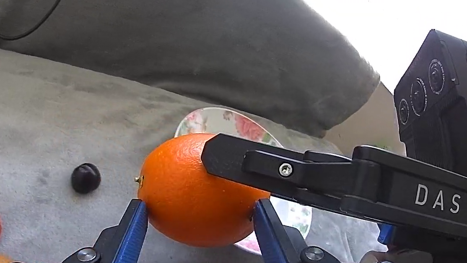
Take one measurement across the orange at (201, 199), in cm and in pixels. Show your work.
True size ~ 6.2 cm
Opposite edges: (153, 150), (240, 239)
Size in pixels = sqrt((240 - 153)**2 + (239 - 150)**2) = 124 px
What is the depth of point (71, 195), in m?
0.179
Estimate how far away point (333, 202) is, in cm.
7.5
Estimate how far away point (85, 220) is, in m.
0.172
